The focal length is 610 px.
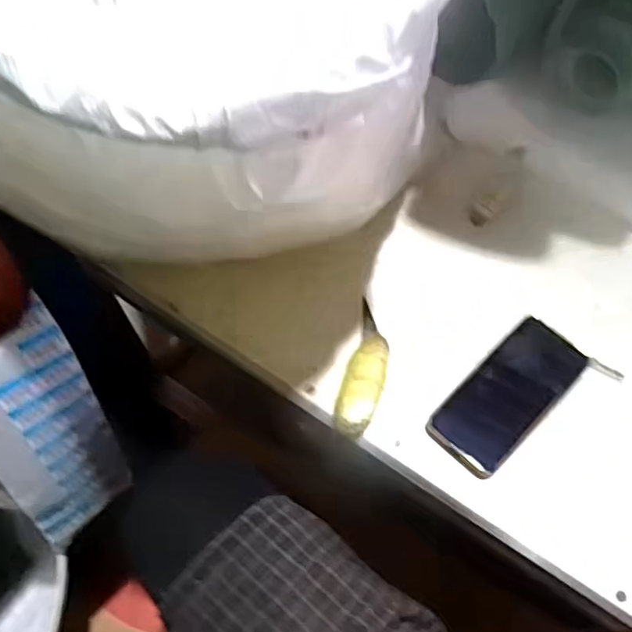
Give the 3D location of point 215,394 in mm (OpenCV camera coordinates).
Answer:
(-177, 142, 1090)

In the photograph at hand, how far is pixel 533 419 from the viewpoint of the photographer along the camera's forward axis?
54.9 centimetres

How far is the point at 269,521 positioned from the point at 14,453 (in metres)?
0.263

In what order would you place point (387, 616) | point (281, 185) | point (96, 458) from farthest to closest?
point (96, 458) > point (387, 616) > point (281, 185)

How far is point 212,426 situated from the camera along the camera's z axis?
1.093m

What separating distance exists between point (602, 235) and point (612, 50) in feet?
0.604

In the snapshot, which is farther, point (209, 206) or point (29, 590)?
point (29, 590)

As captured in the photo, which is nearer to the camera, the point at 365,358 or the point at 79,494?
the point at 365,358

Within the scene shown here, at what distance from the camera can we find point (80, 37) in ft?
1.139

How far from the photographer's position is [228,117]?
0.330 meters

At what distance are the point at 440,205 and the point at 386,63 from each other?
34.6 cm

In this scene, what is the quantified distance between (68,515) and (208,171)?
0.448m

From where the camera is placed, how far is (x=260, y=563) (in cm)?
44.5

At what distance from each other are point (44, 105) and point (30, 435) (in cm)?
35.1

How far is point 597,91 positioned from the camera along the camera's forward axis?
0.615 m

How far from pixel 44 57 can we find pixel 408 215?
42.6 cm

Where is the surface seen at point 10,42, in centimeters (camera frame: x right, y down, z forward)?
(-15.0, -13.4, 32.9)

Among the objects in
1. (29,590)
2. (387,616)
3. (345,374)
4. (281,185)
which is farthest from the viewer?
(29,590)

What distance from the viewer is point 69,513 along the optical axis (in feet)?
2.133

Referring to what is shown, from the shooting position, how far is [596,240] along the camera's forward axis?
0.667m

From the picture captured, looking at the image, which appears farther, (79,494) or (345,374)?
(79,494)

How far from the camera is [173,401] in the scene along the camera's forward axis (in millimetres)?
1065

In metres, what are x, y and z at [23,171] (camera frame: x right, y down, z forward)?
(-0.214, -0.105, 0.480)
